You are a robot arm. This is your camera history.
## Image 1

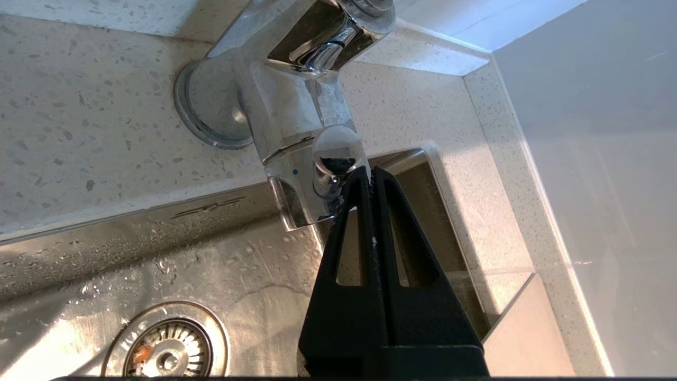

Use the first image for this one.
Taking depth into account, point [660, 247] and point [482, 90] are 332 mm apart.
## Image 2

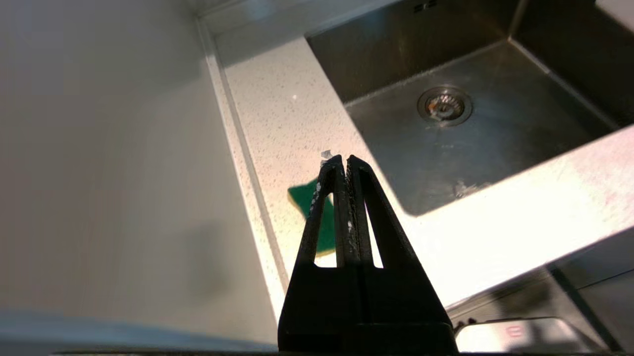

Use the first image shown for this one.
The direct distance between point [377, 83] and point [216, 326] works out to 351 mm.
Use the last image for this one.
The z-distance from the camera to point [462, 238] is 374 mm.
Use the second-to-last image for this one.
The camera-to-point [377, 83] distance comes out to 414 mm.
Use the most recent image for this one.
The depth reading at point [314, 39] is 639 mm.
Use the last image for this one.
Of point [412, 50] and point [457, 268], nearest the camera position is point [457, 268].
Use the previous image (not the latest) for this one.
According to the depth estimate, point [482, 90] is 562 mm from the camera.
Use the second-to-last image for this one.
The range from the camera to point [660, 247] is 470 mm.
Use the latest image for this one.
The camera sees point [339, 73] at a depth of 703 mm.
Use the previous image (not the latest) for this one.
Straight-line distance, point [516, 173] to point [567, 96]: 130 mm.
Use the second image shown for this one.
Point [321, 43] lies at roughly 648 mm from the camera.
